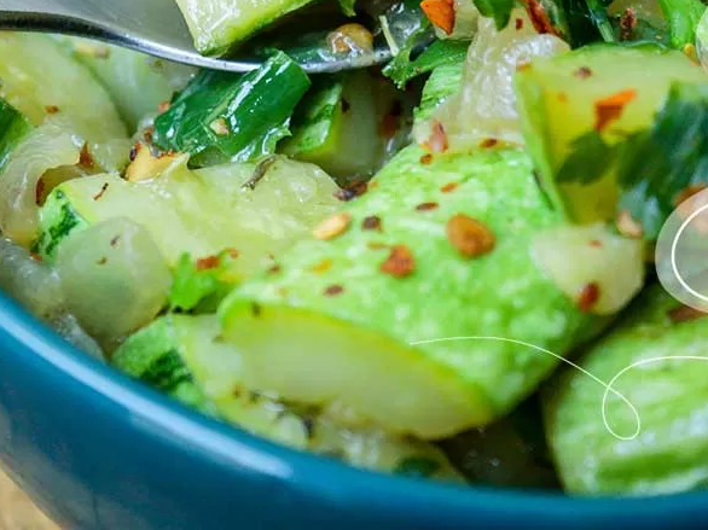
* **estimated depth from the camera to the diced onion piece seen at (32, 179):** 24.4cm.
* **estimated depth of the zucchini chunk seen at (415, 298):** 20.4cm.
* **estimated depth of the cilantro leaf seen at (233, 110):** 24.4cm.
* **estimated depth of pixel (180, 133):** 24.8cm.
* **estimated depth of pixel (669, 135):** 21.0cm.
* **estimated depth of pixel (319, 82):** 24.9cm.
